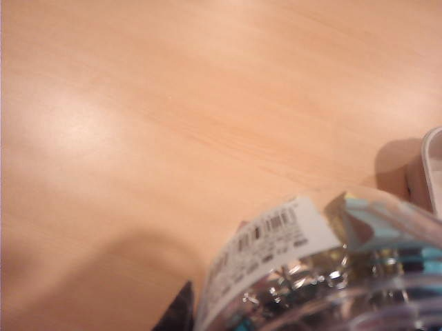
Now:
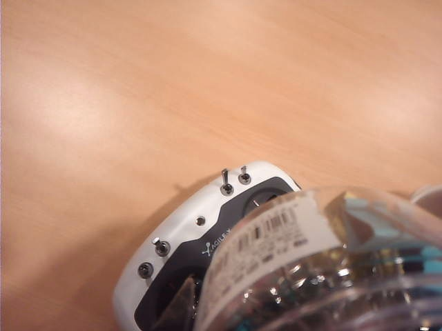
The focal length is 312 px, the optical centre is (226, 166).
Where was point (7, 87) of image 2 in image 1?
out of view
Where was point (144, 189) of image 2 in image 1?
[132, 204]
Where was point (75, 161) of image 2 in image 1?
[61, 178]
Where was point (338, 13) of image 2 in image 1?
[326, 13]
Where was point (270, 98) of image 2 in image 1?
[259, 104]
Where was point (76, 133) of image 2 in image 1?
[61, 150]
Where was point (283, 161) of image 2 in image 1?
[275, 167]
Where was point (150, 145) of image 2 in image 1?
[137, 158]
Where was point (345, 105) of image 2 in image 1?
[337, 105]
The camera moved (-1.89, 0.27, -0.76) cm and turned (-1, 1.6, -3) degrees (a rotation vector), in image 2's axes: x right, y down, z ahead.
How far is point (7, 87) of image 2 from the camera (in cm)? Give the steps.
Same point in image 1: out of view, so can't triangulate
Estimated depth ≈ 29.2 cm
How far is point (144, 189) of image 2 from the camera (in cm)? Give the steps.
Same point in image 1: (132, 204)
Lens distortion: small
Without the rotation = (132, 204) rotated by (1, -1.6, 3) degrees = (121, 194)
Disparity in x = 121 - 144 = -23 px
Pixels from centre = 121 - 226 = -105 px
Depth = (focal length * move right - pixels from centre * move ahead) / disparity = (312 * (-1.89) - (-105) * (-0.76)) / (-23) = (-589.68 - 79.8) / (-23) = -669.48 / (-23) = 29.1 cm
